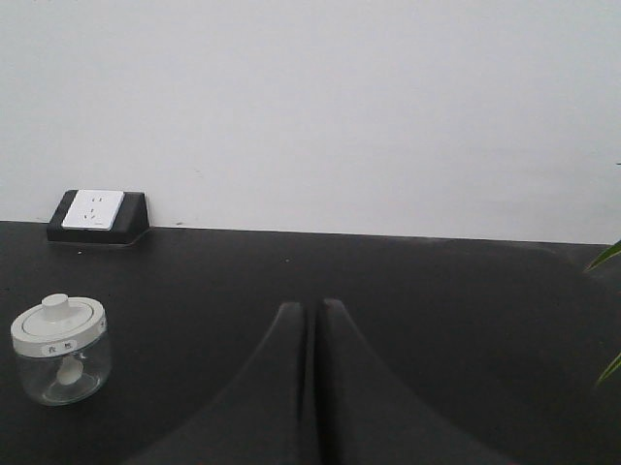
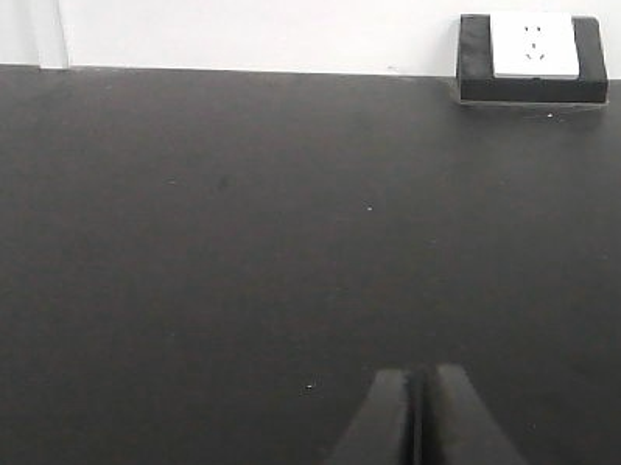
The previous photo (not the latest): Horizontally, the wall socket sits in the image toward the left.
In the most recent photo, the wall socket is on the right.
